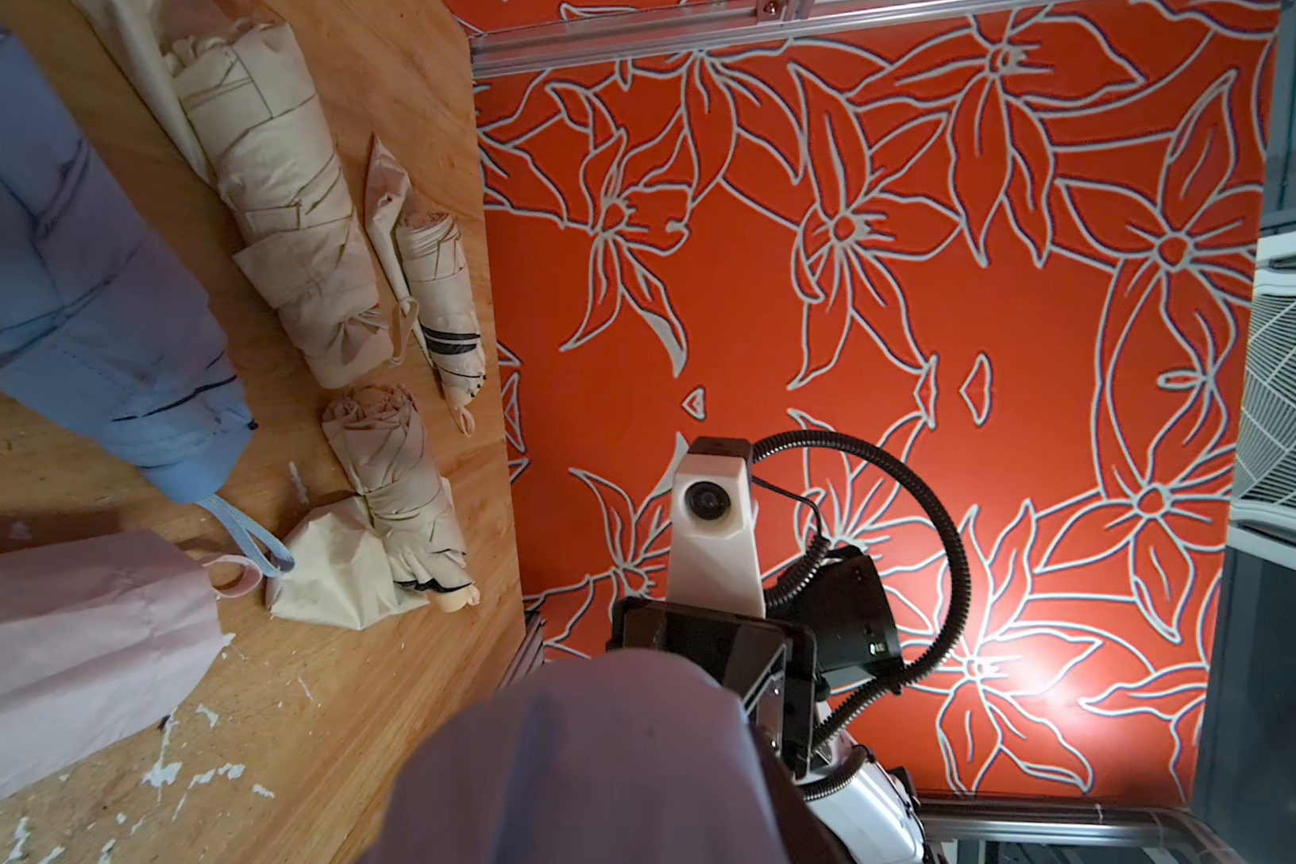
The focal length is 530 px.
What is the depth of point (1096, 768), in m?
0.759
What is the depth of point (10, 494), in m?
0.188
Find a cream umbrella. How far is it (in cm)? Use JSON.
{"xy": [374, 429], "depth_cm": 33.3}
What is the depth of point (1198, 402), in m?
0.666
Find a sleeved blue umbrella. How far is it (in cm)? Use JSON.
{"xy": [9, 267], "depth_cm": 15.8}
